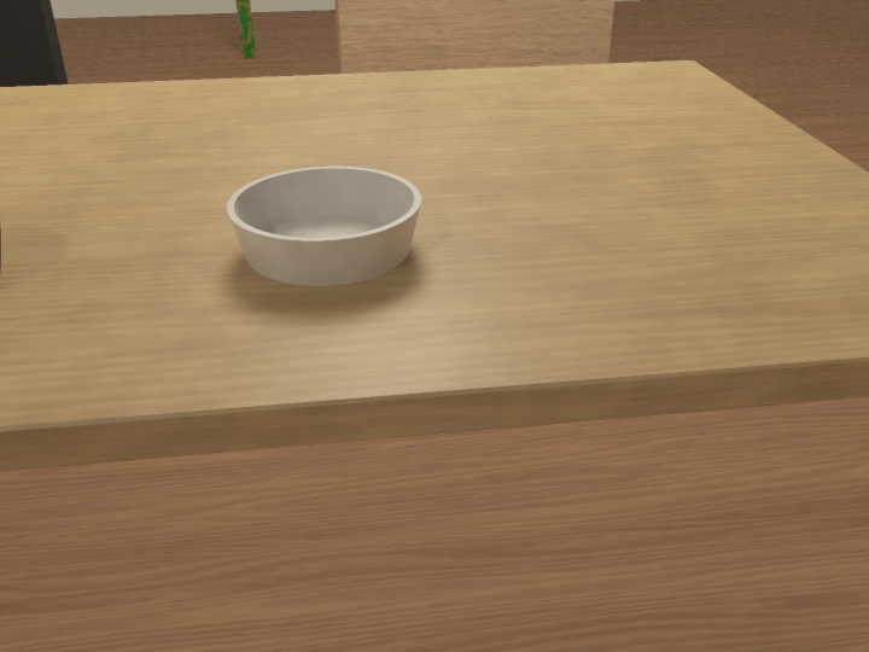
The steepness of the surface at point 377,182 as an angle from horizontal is 77 deg.
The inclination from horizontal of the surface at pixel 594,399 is 90 deg.
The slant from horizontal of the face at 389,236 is 78 deg.
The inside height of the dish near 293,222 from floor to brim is 4 centimeters.
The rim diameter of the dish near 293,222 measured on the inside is 13 centimeters.
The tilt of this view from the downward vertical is 59 deg.
